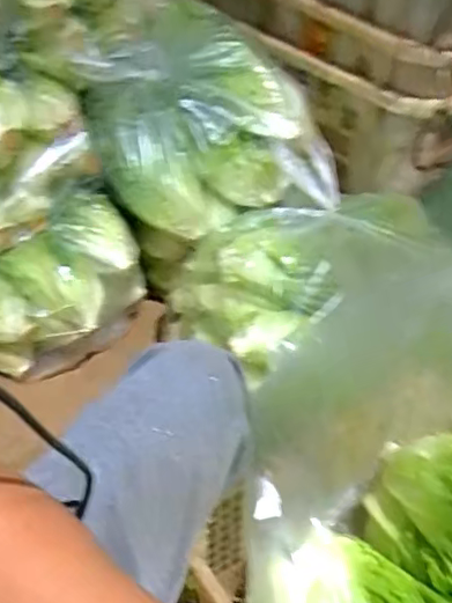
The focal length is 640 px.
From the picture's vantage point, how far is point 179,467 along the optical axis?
43.5cm

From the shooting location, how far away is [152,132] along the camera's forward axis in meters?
0.949

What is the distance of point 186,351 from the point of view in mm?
497

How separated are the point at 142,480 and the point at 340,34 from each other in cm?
81.2

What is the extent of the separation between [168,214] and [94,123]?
7.46 inches

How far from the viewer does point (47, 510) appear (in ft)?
1.152

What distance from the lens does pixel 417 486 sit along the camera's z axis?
0.646 meters

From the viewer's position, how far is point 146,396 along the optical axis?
0.457 meters

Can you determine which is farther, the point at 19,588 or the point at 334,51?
the point at 334,51

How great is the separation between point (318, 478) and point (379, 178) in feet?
1.833

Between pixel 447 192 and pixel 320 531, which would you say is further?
pixel 447 192

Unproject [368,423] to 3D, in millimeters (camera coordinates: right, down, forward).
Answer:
(149, 128, 676)

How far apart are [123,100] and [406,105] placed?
42.7 cm

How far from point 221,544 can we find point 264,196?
54.2cm

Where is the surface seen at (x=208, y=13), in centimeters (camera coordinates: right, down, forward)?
(-2.7, -44.0, 100.3)

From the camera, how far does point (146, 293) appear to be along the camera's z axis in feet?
3.632

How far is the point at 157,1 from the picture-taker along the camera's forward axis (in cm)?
95.5

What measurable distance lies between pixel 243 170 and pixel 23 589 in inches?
29.30

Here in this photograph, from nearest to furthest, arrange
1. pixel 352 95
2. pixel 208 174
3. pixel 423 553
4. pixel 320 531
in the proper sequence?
pixel 320 531 < pixel 423 553 < pixel 208 174 < pixel 352 95

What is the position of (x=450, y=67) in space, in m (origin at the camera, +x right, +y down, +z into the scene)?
(0.307, -0.319, 0.906)

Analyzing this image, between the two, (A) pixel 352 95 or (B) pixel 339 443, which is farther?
(A) pixel 352 95

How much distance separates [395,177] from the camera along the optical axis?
104.4 centimetres

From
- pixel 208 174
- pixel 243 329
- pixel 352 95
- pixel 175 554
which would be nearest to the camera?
pixel 175 554
